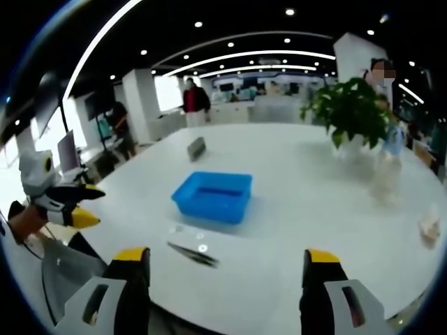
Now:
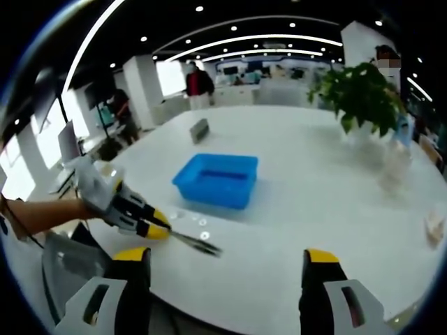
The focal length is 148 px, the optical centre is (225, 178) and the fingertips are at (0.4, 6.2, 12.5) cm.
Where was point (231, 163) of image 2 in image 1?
[227, 181]
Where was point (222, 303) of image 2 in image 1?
[220, 310]
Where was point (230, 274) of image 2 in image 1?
[227, 283]
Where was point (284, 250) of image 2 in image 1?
[280, 259]
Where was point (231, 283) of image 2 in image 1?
[228, 291]
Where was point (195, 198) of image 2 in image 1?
[192, 214]
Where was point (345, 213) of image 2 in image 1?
[337, 223]
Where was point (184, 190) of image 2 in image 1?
[182, 205]
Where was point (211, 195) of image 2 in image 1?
[209, 211]
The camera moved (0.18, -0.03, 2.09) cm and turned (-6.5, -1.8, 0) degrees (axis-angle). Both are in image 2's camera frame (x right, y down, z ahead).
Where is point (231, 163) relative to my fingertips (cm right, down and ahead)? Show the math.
In image 1: (227, 181)
Lens distortion: small
Without the rotation = (227, 181) rotated by (6.5, 1.8, 0) degrees = (232, 164)
Shift in x = 232 - 231 = 1 px, too small to triangulate
Depth by eye ~ 36.5 cm
Right of the camera = (x - centre x) * depth / focal length = (231 - 225) * 36.5 / 148 = 1.5 cm
Down from the camera = (y - centre y) * depth / focal length = (163 - 178) * 36.5 / 148 = -3.7 cm
From the fingertips = (right, down, depth) - fingertips = (1.5, -3.7, 36.5) - (0.4, 6.2, 12.5) = (1.1, -9.9, 24.0) cm
Between the fingers? no
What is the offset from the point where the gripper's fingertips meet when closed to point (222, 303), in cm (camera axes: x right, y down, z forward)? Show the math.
In image 1: (220, 310)
Lens distortion: too large to triangulate
Depth by eye ~ 15.6 cm
Right of the camera ~ -0.4 cm
Down from the camera ~ 18.0 cm
From the fingertips = (right, down, depth) - fingertips = (-0.4, 18.0, 15.6) - (0.4, 6.2, 12.5) = (-0.8, 11.8, 3.1) cm
Between the fingers? no
